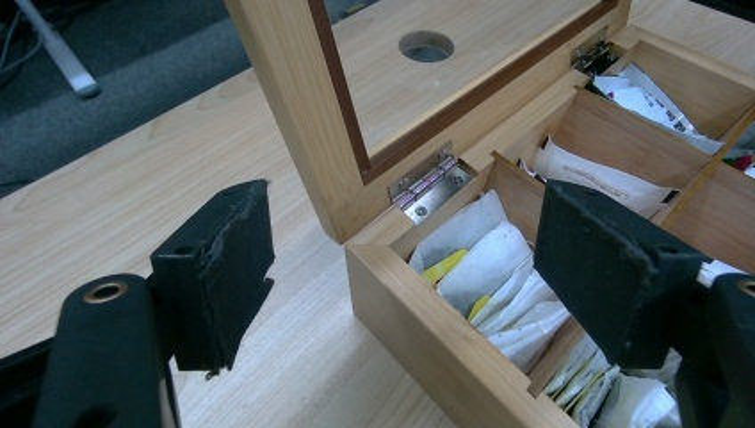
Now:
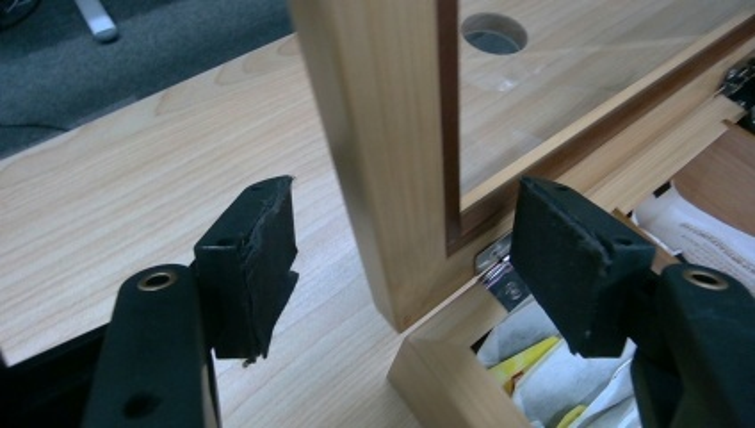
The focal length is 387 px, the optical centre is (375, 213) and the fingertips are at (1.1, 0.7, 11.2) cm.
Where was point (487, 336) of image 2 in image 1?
[412, 252]
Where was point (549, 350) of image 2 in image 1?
[461, 258]
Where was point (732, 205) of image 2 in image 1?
[596, 148]
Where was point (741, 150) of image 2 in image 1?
[591, 107]
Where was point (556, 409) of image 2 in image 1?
[470, 301]
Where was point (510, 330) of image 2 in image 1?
[430, 247]
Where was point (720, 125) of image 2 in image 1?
[571, 89]
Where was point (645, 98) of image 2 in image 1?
[507, 73]
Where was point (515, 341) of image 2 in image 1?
[435, 255]
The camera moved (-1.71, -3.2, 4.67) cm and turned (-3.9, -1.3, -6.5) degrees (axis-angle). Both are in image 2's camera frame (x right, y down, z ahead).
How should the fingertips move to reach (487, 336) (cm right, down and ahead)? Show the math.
In image 1: (412, 252)
Lens distortion: small
Without the rotation = (412, 252) rotated by (3.9, 1.3, 6.5) degrees = (418, 230)
Shift in y = 230 − 336 = -106 px
Pixels from centre = 230 − 213 = 17 px
Depth = (focal length × move down − pixels from centre × move ahead) ÷ shift = (387 × (-3.2) − 17 × 4.67) ÷ (-106) = (-1238.4 − 79.39) ÷ (-106) = -1317.79 ÷ (-106) = 12.4 cm
Right of the camera = (x − centre x) × depth ÷ focal length = (487 − 375) × 12.4 ÷ 387 = 3.6 cm
Down from the camera = (y − centre y) × depth ÷ focal length = (336 − 213) × 12.4 ÷ 387 = 3.9 cm
Offset = (right, down, depth) − fingertips = (3.6, 3.9, 12.4) − (1.1, 0.7, 11.2) = (2.5, 3.2, 1.2) cm
Would closing now pinch that exact spot? no
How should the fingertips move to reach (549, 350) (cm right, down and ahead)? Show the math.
In image 1: (461, 258)
Lens distortion: small
Without the rotation = (461, 258) rotated by (3.9, 1.3, 6.5) degrees = (465, 242)
Shift in y = 242 − 350 = -108 px
Pixels from centre = 242 − 213 = 29 px
Depth = (focal length × move down − pixels from centre × move ahead) ÷ shift = (387 × (-3.2) − 29 × 4.67) ÷ (-108) = (-1238.4 − 135.43) ÷ (-108) = -1373.83 ÷ (-108) = 12.7 cm
Right of the camera = (x − centre x) × depth ÷ focal length = (549 − 375) × 12.7 ÷ 387 = 5.7 cm
Down from the camera = (y − centre y) × depth ÷ focal length = (350 − 213) × 12.7 ÷ 387 = 4.5 cm
Offset = (right, down, depth) − fingertips = (5.7, 4.5, 12.7) − (1.1, 0.7, 11.2) = (4.6, 3.8, 1.5) cm
Would closing now pinch that exact spot? no
